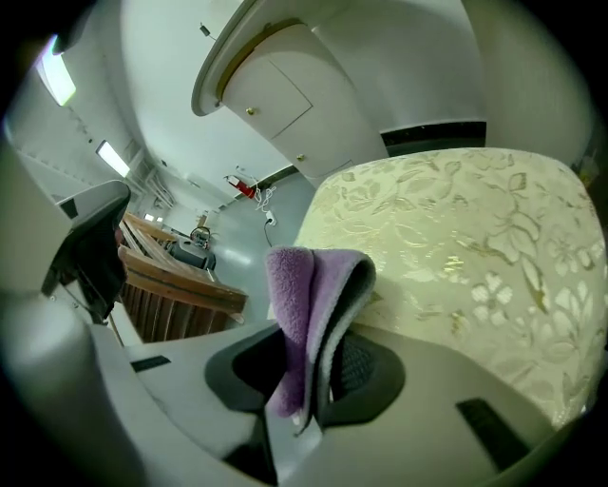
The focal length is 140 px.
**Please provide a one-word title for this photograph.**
Grasping

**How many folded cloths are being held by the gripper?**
The gripper is holding one folded cloth.

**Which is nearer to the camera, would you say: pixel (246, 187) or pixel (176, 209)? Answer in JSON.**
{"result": "pixel (246, 187)"}

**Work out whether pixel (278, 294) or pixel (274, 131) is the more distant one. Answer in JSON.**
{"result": "pixel (274, 131)"}

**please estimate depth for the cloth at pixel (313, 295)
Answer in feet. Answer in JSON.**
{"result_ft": 0.3}

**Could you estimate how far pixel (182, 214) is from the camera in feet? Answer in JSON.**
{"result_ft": 14.2}

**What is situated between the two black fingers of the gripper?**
A purple and grey cloth

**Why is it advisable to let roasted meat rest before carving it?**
Resting allows the juices to redistribute, so that the meat remains moist when it is carved.

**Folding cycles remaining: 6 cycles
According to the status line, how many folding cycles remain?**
6 cycles

